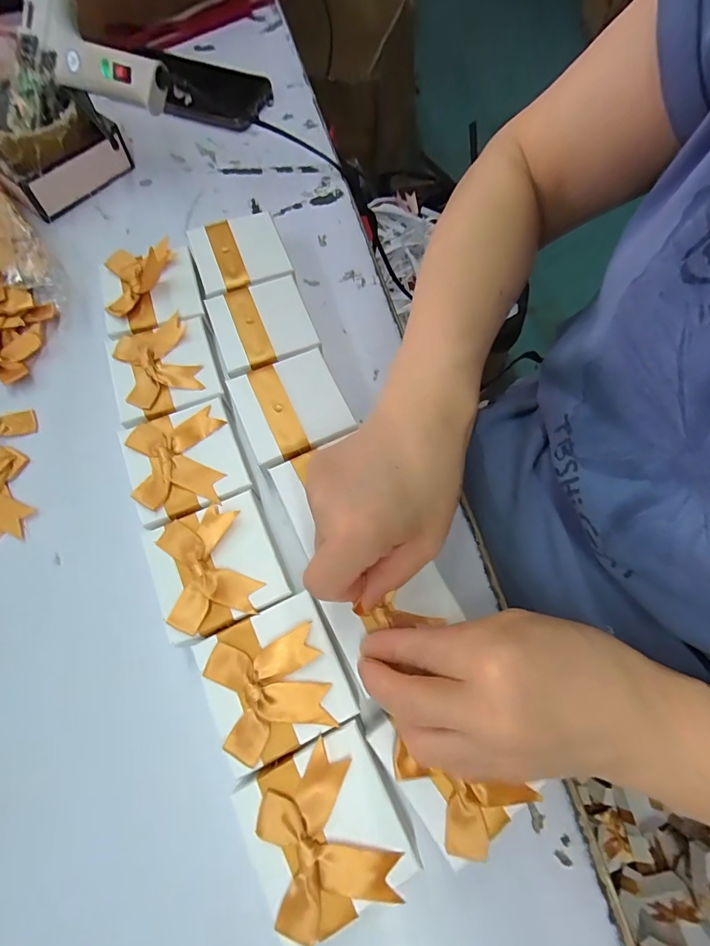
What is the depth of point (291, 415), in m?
0.281
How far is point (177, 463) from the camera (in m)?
0.263
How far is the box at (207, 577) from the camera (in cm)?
25.7
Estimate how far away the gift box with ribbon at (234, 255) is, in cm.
34.2
